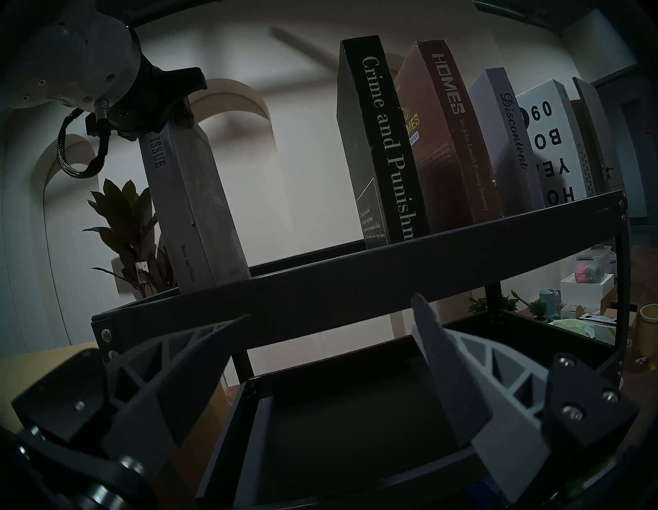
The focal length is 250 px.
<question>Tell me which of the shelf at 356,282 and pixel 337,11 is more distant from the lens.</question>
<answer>pixel 337,11</answer>
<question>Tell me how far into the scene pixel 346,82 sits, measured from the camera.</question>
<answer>0.26m</answer>
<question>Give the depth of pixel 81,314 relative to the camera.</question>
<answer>1.64m</answer>
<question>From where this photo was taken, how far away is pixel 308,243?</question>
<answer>1.66m</answer>
